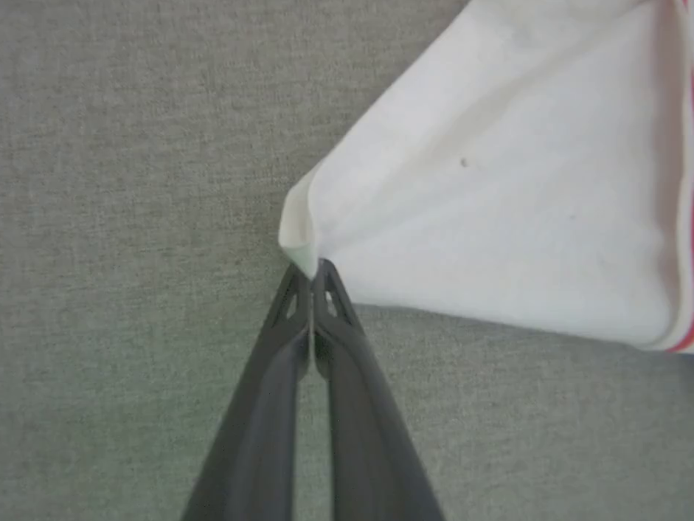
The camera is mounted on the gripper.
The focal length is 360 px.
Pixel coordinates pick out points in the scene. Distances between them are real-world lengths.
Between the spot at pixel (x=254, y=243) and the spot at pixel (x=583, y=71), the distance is 13 centimeters.
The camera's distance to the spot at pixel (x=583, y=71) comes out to 13 centimeters.
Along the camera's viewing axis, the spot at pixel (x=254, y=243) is 10 centimeters out.
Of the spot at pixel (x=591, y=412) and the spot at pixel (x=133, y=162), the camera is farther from the spot at pixel (x=591, y=412).
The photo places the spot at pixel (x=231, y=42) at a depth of 10 centimeters.
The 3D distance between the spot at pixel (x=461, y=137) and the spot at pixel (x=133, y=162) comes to 10 centimeters.
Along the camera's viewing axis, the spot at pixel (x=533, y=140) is 12 centimeters out.
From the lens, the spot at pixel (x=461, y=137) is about 12 centimeters away.
